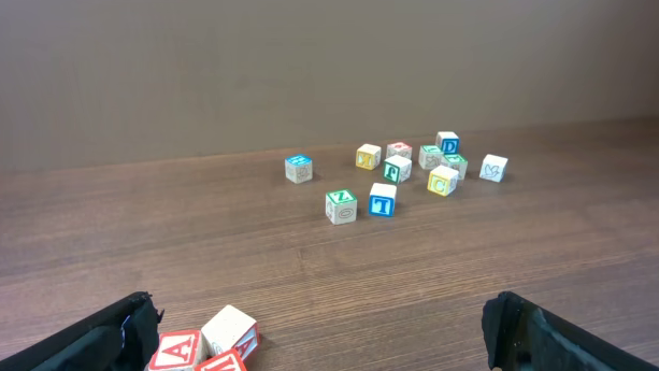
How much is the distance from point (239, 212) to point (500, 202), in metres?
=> 0.346 metres
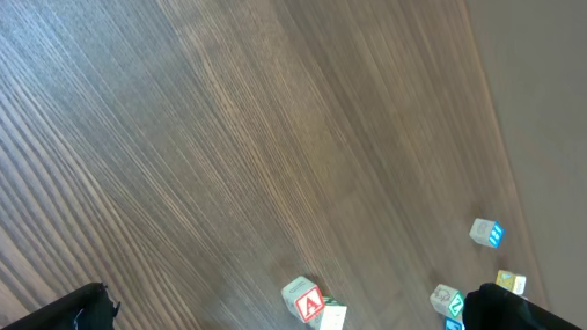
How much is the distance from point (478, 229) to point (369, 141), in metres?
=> 0.239 metres
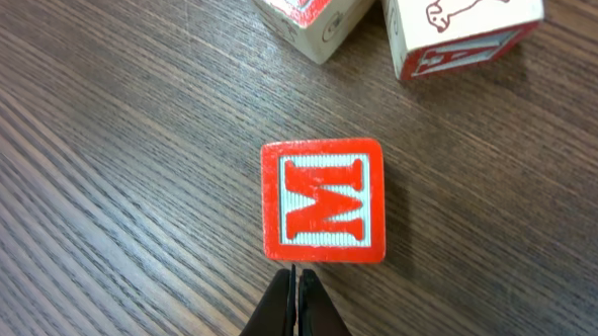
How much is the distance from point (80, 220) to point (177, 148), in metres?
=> 0.052 metres
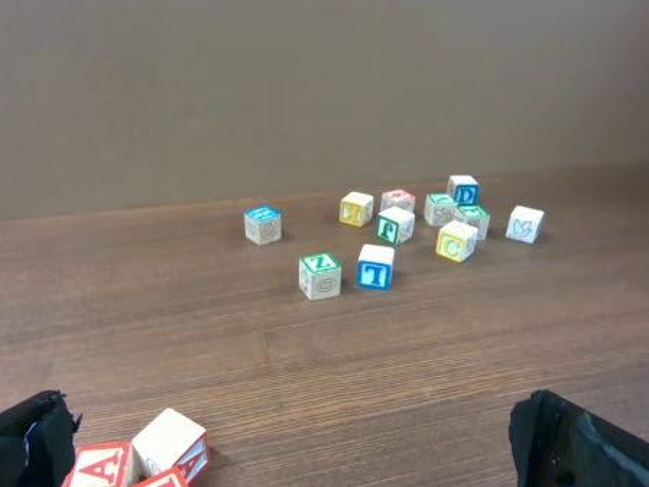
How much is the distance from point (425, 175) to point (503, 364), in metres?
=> 0.377 metres
